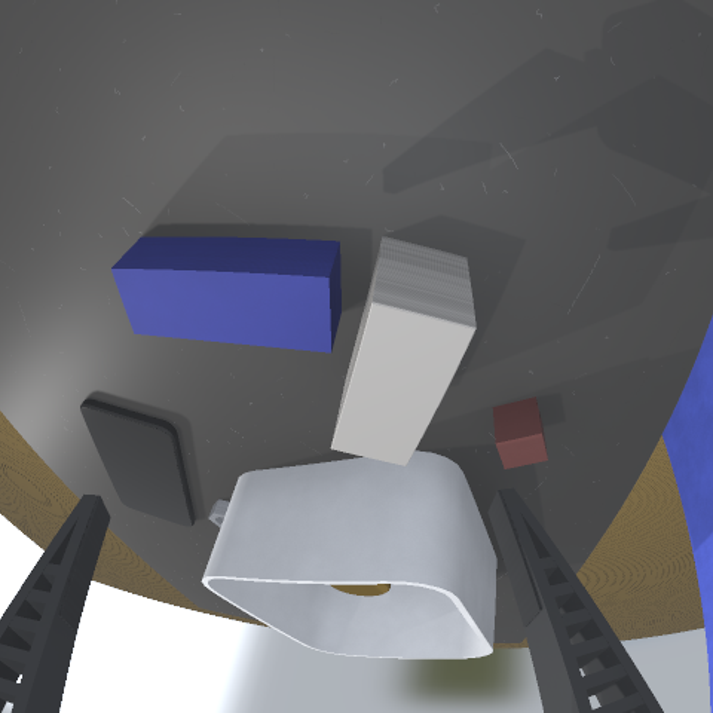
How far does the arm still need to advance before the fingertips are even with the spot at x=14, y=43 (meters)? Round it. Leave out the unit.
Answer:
0.13
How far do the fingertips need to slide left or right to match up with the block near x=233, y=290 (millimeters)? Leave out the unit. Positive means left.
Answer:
+24
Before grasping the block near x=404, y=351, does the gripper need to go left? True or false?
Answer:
false
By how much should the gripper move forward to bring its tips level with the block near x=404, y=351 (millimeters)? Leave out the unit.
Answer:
62
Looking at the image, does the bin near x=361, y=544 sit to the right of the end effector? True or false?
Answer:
true
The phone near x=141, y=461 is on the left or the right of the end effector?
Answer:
left
